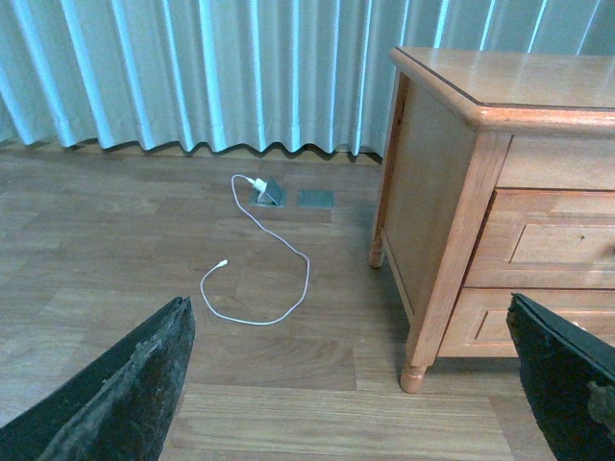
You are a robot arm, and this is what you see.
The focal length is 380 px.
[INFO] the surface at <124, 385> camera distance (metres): 0.07
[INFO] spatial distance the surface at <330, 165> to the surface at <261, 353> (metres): 0.98
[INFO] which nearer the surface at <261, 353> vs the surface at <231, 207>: surface at <261, 353>
